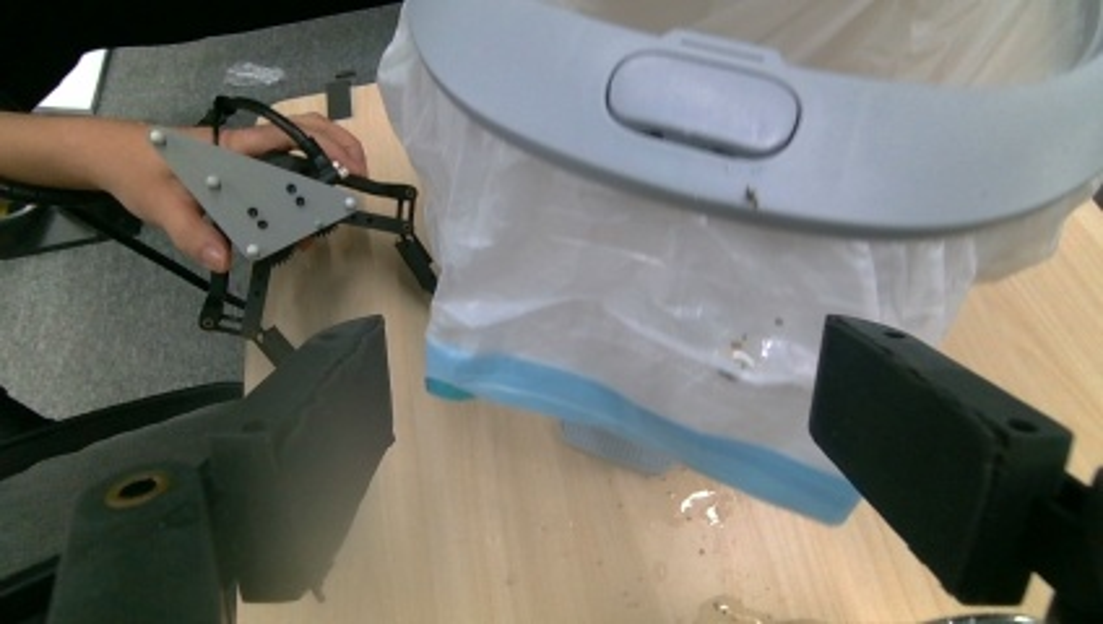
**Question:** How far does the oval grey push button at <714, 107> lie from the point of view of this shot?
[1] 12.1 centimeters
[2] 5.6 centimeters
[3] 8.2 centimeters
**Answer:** [1] 12.1 centimeters

